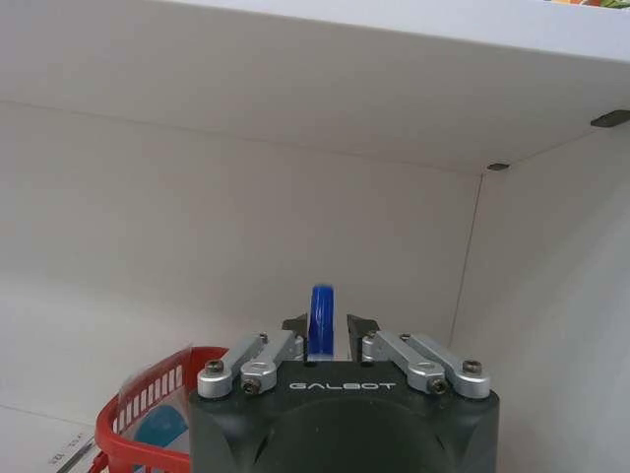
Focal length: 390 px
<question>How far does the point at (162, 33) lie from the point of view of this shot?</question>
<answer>17.5 centimeters</answer>
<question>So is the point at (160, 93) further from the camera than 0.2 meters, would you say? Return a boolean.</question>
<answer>true</answer>
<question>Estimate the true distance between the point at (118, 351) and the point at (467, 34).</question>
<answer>42.1 centimeters</answer>
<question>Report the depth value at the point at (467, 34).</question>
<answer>13.8 centimeters</answer>
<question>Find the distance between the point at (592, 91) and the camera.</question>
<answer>16.0 centimeters</answer>
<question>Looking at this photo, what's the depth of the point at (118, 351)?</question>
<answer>40.6 centimeters</answer>
